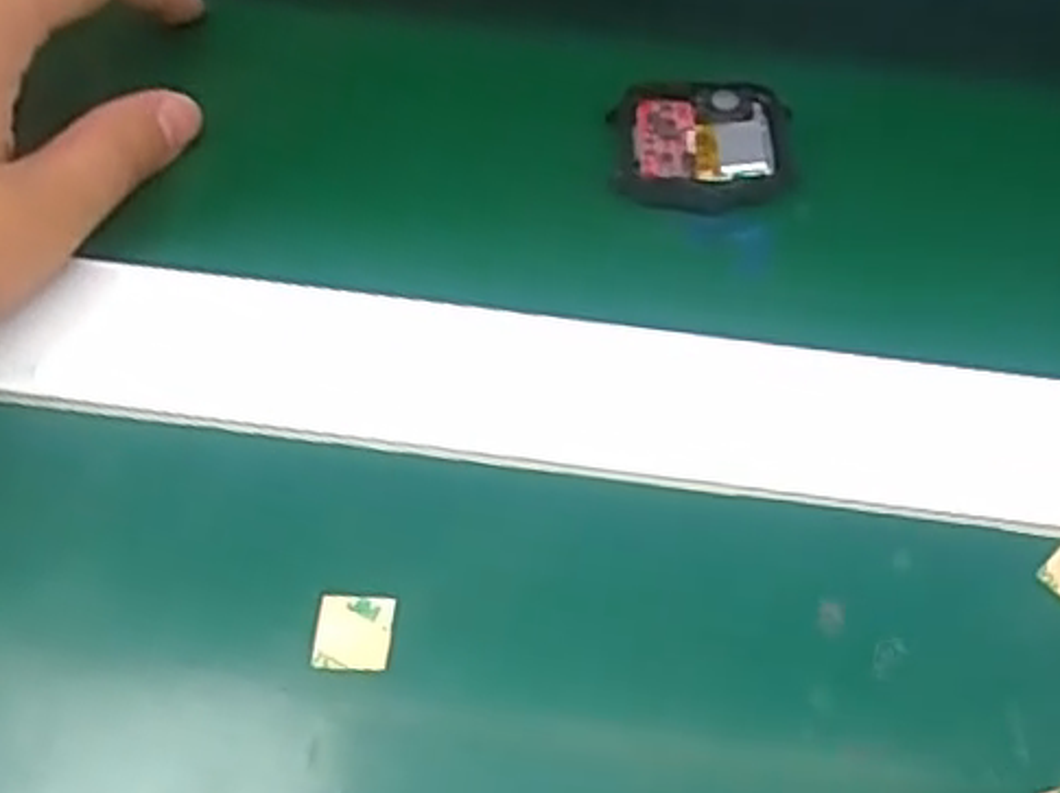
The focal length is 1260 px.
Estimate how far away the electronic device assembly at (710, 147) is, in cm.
32.9
